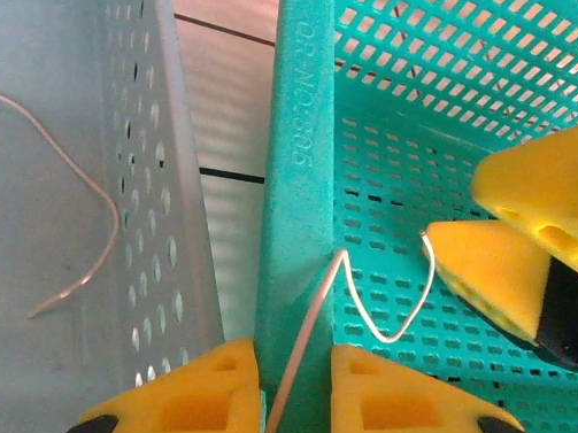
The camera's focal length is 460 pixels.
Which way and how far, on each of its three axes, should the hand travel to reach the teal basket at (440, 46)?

right 3.1 inches, up 1.7 inches, forward 6.7 inches

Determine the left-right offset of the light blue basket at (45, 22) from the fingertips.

left 4.5 inches

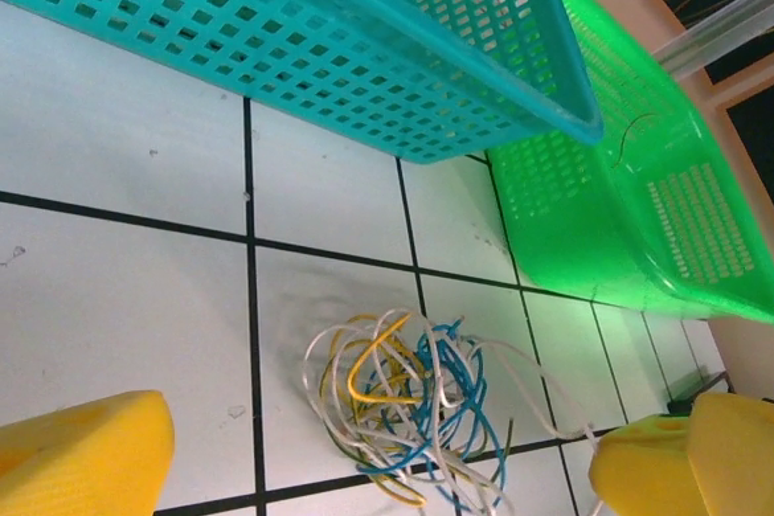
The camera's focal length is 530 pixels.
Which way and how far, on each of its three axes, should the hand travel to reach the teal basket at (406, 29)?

left 0.3 inches, up 2.1 inches, forward 4.8 inches

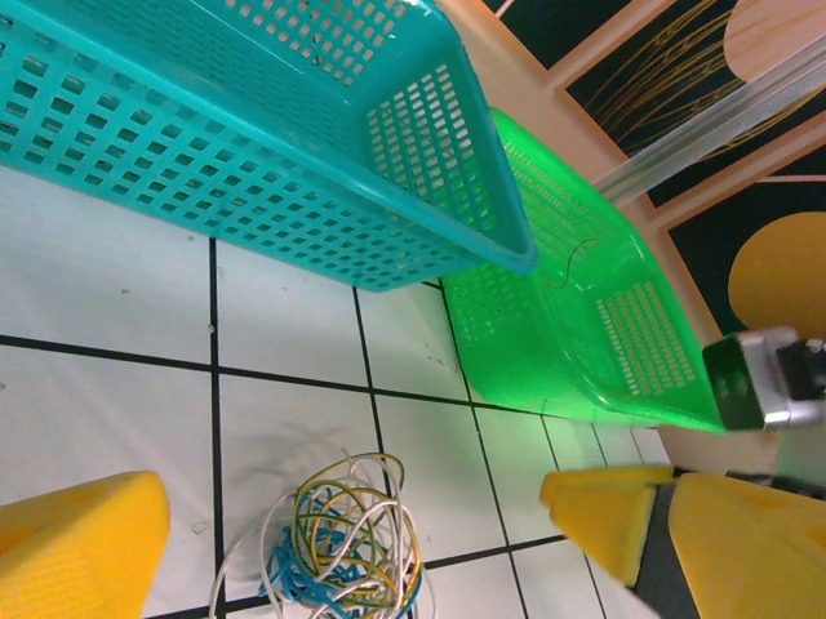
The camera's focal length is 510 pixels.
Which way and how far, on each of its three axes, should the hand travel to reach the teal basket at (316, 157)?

left 1.4 inches, up 1.6 inches, forward 4.9 inches

